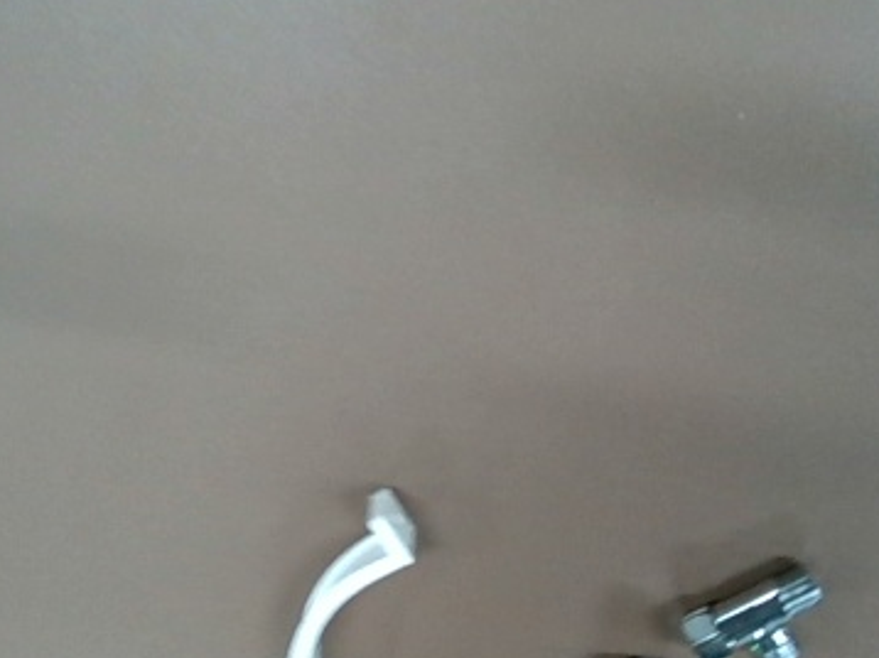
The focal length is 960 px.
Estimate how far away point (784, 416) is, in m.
0.385
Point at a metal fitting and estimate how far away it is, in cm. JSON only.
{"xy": [752, 610], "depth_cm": 40.3}
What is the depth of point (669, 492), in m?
0.401
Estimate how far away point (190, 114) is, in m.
0.347
